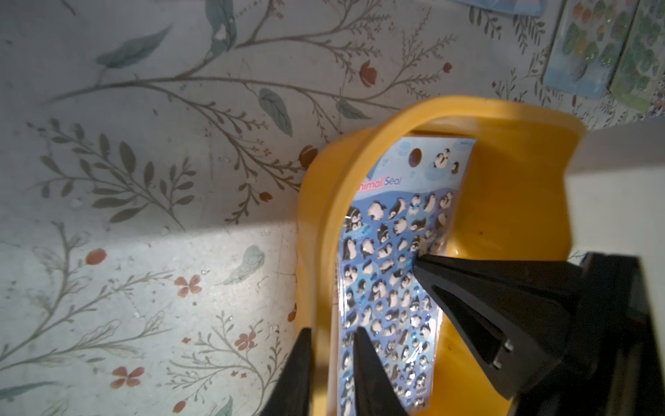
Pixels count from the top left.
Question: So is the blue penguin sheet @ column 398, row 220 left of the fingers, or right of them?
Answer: Right.

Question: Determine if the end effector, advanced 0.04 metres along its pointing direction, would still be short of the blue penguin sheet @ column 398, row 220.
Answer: Yes.

